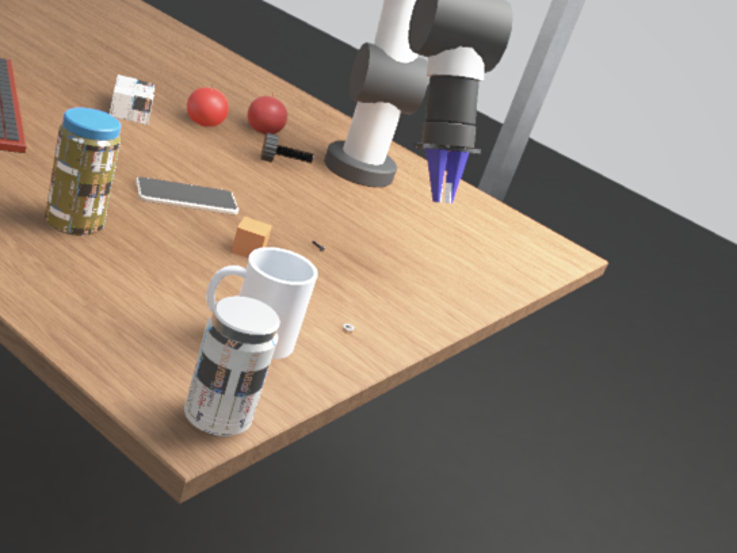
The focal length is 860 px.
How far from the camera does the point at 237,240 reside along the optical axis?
3.867 ft

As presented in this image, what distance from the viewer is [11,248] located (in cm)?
103.1

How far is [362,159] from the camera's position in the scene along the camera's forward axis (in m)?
1.562

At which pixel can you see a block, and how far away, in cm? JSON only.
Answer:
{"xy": [249, 237], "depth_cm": 117.5}

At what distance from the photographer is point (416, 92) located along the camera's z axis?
4.931ft

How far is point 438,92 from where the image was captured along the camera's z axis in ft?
3.839

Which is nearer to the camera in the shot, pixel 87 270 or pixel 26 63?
pixel 87 270

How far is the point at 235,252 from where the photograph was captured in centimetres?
118.7

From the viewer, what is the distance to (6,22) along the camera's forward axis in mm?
1731

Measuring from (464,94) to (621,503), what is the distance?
1.685m

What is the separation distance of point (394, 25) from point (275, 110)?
27.5 cm

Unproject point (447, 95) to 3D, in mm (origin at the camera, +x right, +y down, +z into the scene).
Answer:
(107, -245, 1164)

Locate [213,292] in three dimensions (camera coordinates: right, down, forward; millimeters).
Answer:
(-173, 17, 976)

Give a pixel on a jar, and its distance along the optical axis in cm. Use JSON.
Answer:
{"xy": [83, 171], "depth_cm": 105.5}

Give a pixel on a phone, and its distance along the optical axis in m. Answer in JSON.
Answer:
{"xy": [186, 195], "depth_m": 1.280}

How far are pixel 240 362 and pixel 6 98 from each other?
2.611 ft

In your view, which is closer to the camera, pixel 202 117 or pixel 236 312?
pixel 236 312

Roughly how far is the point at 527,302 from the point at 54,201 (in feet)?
2.291

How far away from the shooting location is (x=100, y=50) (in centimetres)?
176.1
